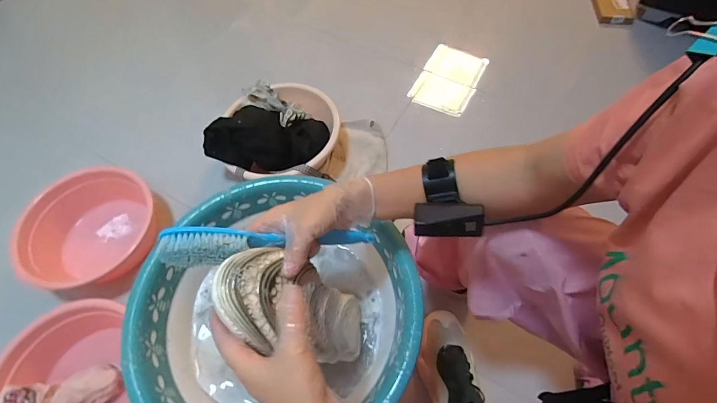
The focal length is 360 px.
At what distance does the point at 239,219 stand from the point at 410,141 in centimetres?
121.0

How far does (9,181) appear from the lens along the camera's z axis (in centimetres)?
151.8

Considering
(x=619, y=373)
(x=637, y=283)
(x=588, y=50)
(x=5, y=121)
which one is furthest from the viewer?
(x=5, y=121)

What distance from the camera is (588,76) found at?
1.36m

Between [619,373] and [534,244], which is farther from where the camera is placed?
[534,244]

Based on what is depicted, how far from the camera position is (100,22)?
1.69m

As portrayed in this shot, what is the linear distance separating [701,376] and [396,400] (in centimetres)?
27.4

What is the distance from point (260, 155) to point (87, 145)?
4.731 ft

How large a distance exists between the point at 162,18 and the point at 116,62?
12.62 inches

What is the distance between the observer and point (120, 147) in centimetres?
188.1

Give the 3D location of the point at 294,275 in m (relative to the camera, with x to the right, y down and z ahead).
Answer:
(-0.067, 0.076, 0.370)

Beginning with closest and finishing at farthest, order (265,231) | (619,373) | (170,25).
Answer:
1. (619,373)
2. (265,231)
3. (170,25)

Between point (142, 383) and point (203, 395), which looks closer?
point (142, 383)

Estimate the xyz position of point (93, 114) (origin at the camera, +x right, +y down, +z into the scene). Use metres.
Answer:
(-1.322, -0.435, 1.774)

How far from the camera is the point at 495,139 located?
5.219 ft

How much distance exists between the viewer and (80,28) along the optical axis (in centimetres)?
165.1

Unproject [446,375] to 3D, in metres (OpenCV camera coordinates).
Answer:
(0.175, 0.346, 0.708)

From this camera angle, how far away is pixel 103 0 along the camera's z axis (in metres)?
1.68

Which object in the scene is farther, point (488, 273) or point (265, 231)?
point (488, 273)

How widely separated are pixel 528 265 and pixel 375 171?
1.911 feet

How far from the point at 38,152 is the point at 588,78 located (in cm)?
235.7

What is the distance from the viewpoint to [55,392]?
2.261 ft

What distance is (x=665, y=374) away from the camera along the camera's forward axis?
23.1cm
